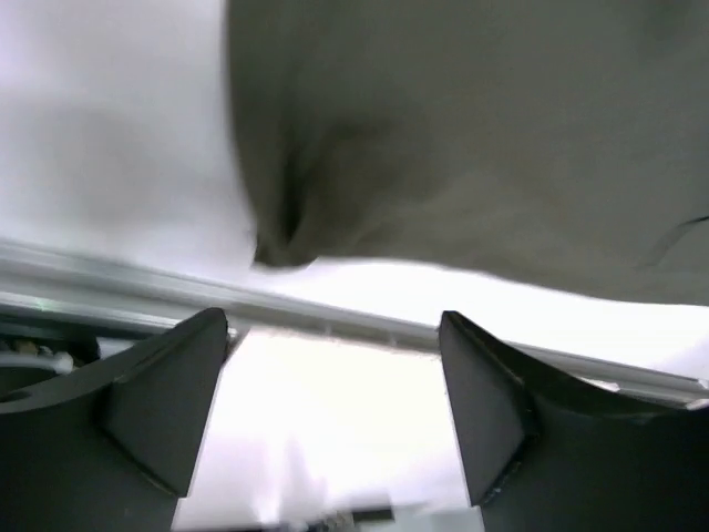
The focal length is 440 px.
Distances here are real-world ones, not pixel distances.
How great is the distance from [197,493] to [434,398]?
317 mm

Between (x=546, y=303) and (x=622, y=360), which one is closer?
(x=546, y=303)

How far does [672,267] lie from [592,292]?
51mm

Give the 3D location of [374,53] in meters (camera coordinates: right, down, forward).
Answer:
(0.009, -0.068, 0.136)

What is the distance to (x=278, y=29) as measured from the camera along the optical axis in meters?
0.124

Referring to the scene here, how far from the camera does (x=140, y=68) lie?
129 mm

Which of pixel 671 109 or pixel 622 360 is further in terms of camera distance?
pixel 622 360

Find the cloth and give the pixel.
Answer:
(476, 145)

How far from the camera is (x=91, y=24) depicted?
0.386 ft

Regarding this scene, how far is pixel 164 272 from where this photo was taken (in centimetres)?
20.2

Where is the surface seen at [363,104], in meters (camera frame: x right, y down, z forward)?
(0.006, -0.057, 0.150)

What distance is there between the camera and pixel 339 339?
0.896 feet

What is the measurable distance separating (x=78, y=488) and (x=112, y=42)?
0.115 m

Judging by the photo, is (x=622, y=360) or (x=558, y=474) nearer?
(x=558, y=474)

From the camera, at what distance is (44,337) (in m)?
0.215

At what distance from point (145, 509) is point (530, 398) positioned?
0.269 feet

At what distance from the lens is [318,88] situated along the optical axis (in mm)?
141

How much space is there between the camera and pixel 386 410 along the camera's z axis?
382 millimetres
